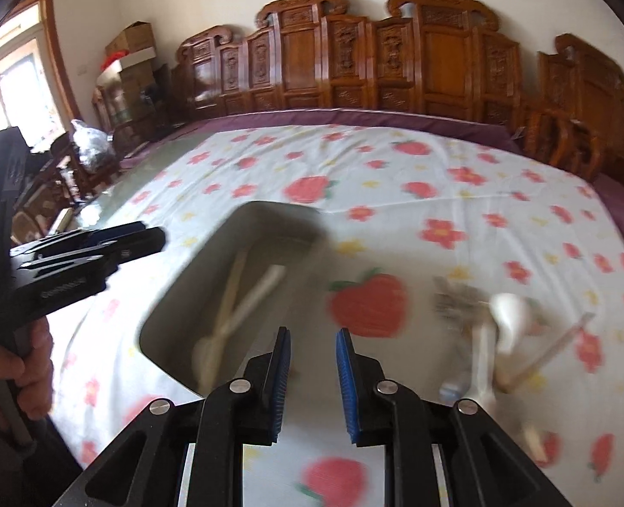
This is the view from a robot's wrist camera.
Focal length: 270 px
camera-to-spot at (198,117) distance ... 1521 millimeters
camera range to the spot at (370,79) ... 1014 millimeters
camera depth of the spot at (126,408) ... 188 millimeters
straight-line distance the spot at (331,49) to the spot at (210,194) ... 1071 millimeters
